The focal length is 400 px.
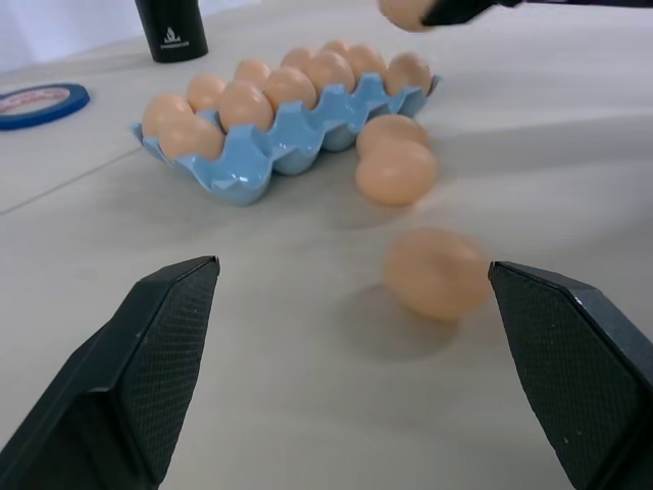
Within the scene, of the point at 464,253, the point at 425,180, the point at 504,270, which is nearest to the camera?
the point at 504,270

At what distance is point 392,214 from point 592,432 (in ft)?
0.630

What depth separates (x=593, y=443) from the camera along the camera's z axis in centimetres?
6.5

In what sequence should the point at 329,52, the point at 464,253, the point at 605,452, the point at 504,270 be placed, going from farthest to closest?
the point at 329,52 > the point at 464,253 > the point at 504,270 > the point at 605,452

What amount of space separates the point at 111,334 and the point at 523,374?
0.081 m

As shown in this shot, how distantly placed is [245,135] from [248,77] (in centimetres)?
9.1

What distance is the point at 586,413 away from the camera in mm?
66

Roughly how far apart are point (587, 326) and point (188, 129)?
10.22 inches

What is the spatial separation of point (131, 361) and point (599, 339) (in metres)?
0.074

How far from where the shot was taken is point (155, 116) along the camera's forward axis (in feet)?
0.964

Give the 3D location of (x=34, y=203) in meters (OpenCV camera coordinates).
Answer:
(-0.213, -0.032, 0.292)

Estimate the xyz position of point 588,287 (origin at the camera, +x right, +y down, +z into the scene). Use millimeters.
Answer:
(50, 8, 75)

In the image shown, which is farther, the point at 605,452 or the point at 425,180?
the point at 425,180

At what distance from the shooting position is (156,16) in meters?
0.531

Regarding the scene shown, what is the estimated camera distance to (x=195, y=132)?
0.880ft

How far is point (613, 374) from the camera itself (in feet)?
0.200

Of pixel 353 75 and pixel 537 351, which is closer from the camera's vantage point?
pixel 537 351

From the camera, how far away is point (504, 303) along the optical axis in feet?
0.316

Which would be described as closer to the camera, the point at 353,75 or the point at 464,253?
the point at 464,253

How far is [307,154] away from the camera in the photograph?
273mm

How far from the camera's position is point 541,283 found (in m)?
0.080

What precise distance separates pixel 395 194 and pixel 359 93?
138 mm

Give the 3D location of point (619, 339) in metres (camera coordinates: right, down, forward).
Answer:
(0.047, 0.015, 0.063)
